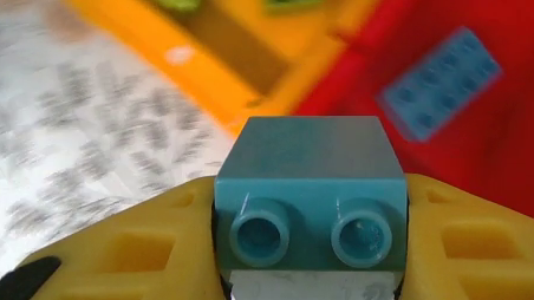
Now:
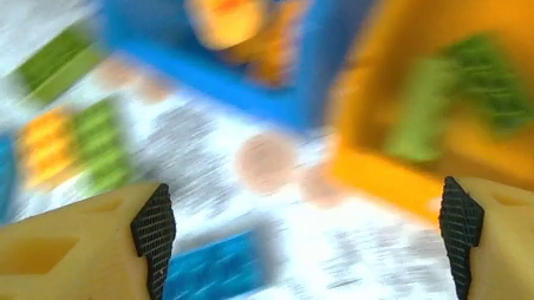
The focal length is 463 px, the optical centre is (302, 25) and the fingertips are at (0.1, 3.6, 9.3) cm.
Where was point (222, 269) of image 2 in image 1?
out of view
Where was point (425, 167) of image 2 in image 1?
[174, 15]
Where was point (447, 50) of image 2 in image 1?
out of view
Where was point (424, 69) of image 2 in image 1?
out of view
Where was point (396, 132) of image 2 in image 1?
out of view
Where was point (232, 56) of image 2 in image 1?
out of view
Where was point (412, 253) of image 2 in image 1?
[146, 106]
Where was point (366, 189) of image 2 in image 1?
[113, 28]
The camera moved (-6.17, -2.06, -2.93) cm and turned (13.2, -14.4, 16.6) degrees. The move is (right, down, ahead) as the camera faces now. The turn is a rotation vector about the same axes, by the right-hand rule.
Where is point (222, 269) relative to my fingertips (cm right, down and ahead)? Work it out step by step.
In image 1: out of view, so can't triangulate
Depth ≈ 25.8 cm
Right of the camera ≈ -4.5 cm
Down from the camera ≈ 13.8 cm
Offset = (right, down, depth) - fingertips = (-4.5, 13.8, 25.8) - (0.1, 3.6, 9.3) = (-4.6, 10.2, 16.5) cm
Is that point where the fingertips would close? no
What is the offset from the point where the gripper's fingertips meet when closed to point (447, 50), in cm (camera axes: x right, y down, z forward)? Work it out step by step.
In image 1: out of view, so can't triangulate
Depth ≈ 29.1 cm
Right of the camera = (x - centre x) * depth / focal length = (447 - 302) * 29.1 / 463 = 9.1 cm
Down from the camera = (y - centre y) * depth / focal length = (50 - 25) * 29.1 / 463 = 1.6 cm
Offset = (right, down, depth) - fingertips = (9.1, 1.6, 29.1) - (0.1, 3.6, 9.3) = (9.0, -2.0, 19.8) cm
Is that point where the fingertips would close? no
